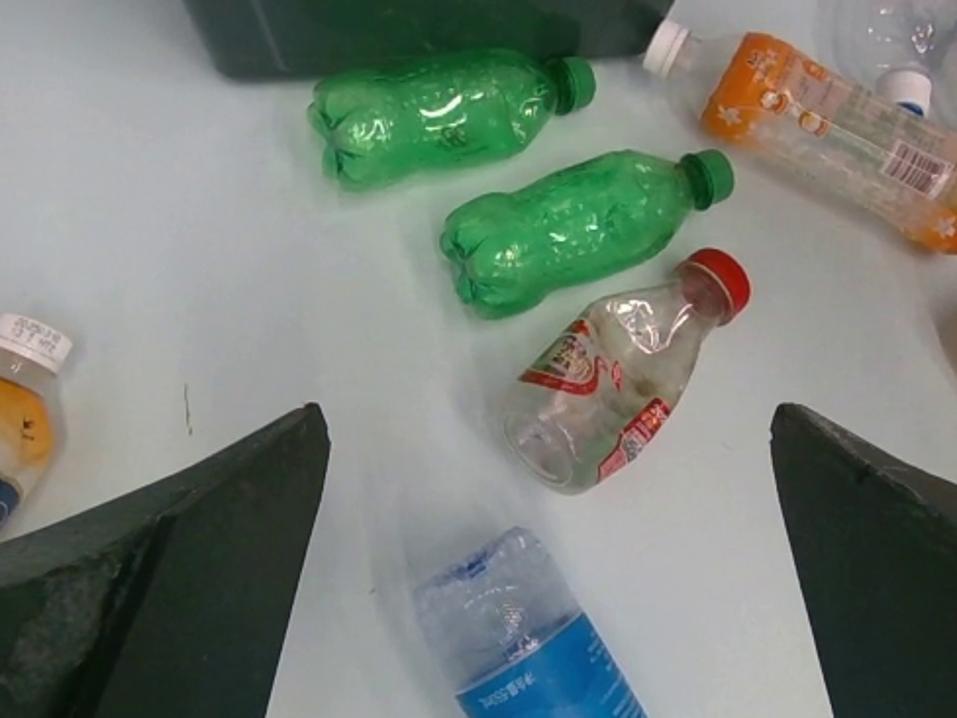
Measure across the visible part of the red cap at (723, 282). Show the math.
Actual span ≈ 3.7 cm
Endpoints: (698, 251), (742, 307)
Span in pixels = √((742 − 698)² + (307 − 251)²) = 71 px
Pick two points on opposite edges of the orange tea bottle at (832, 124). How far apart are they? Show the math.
Actual span ≈ 5.4 cm
Endpoints: (807, 174), (853, 83)
Span in pixels = √((853 − 807)² + (174 − 83)²) = 102 px
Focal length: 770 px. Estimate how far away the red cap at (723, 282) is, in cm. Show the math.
Distance = focal length × actual span / span in pixels = 770 × 3.7 / 71 = 40.1 cm
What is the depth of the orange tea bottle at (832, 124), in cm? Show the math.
Distance = focal length × actual span / span in pixels = 770 × 5.4 / 102 = 40.8 cm
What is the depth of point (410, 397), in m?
0.39
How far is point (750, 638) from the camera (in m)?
0.37
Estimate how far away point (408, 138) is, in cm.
39.0
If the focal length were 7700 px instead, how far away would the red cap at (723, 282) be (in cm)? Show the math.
Distance = focal length × actual span / span in pixels = 7700 × 3.7 / 71 = 401.3 cm
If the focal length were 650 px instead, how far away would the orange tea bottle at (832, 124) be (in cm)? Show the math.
Distance = focal length × actual span / span in pixels = 650 × 5.4 / 102 = 34.4 cm
